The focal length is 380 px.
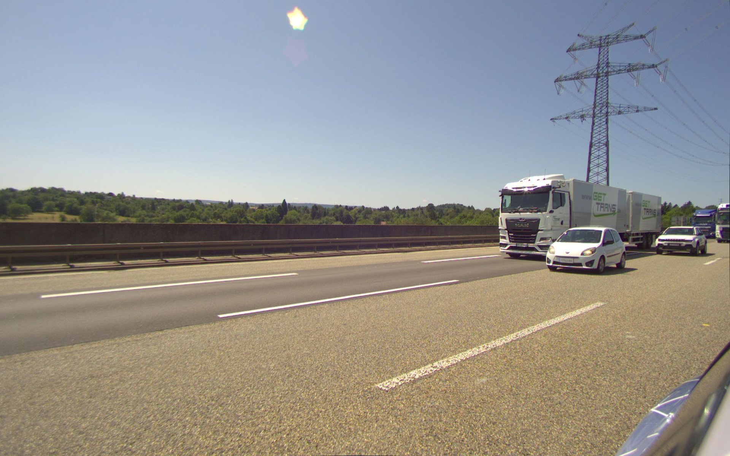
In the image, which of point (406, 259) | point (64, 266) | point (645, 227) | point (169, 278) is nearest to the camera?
point (169, 278)

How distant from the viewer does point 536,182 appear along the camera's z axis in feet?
55.7

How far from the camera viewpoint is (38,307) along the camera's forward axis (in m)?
6.65

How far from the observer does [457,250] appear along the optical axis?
21623 millimetres

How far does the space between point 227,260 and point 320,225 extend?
5.82 m

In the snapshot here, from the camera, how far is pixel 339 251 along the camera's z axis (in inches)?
734

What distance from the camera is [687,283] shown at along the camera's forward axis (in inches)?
377

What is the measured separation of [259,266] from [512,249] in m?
11.2

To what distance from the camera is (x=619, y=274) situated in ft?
37.2

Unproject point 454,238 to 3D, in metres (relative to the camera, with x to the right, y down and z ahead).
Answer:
(6.10, 0.93, 24.52)

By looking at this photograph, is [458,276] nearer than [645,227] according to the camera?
Yes

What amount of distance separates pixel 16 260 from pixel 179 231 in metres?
4.80

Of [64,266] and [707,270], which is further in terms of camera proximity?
[707,270]

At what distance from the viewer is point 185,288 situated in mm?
8729

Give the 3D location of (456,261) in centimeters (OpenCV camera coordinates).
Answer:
(390, 149, 1536)

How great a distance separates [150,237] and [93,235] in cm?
177

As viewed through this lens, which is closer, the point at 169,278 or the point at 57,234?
the point at 169,278

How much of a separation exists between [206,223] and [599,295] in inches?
544

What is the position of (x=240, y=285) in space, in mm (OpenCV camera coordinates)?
(-2936, 1452, 9252)

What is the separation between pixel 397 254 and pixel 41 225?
13944 millimetres

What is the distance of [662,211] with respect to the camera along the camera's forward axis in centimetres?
2732

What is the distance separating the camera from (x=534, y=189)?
54.6 feet

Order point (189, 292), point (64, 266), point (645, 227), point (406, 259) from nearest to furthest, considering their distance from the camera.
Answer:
point (189, 292)
point (64, 266)
point (406, 259)
point (645, 227)
